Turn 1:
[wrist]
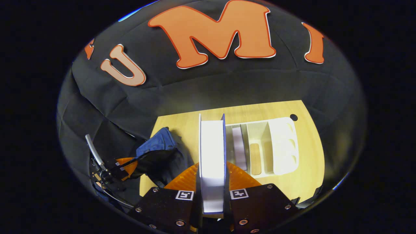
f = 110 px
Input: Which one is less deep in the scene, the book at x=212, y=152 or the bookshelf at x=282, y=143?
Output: book
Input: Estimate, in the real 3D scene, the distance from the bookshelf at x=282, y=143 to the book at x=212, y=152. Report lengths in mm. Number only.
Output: 322
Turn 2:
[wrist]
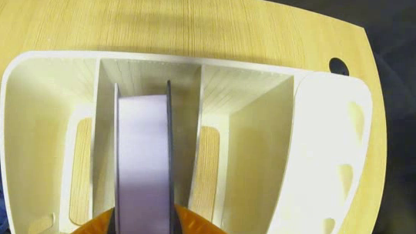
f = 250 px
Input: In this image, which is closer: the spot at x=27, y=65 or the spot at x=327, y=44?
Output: spot at x=27, y=65
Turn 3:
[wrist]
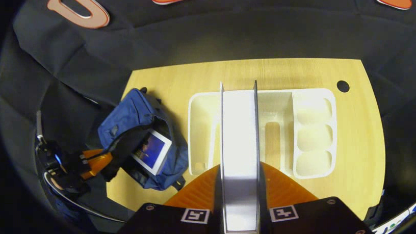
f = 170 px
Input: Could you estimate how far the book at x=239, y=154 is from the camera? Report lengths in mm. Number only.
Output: 125
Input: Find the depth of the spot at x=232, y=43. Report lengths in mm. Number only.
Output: 456
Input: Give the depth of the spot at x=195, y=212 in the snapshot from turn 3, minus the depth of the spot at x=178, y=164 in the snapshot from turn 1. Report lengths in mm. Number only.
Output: -399
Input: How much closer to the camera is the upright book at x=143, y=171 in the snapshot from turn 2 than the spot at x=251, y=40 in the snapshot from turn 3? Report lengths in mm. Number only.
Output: 290
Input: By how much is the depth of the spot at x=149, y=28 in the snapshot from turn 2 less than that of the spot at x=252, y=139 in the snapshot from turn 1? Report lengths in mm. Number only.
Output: 115
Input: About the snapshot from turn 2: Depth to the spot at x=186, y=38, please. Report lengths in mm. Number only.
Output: 373
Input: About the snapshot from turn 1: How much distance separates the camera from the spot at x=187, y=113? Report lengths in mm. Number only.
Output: 714
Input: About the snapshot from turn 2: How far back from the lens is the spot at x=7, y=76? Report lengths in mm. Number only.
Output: 149
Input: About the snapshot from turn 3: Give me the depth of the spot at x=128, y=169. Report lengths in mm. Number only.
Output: 570
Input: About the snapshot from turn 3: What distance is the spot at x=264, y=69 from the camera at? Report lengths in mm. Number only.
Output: 548
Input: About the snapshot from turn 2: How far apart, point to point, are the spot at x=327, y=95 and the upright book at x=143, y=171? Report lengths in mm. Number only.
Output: 168
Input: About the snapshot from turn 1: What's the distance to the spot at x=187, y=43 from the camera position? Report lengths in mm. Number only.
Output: 228
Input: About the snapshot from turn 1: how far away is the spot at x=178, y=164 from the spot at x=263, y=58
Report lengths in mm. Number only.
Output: 647
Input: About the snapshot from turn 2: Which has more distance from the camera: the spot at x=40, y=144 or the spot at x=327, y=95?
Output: spot at x=40, y=144
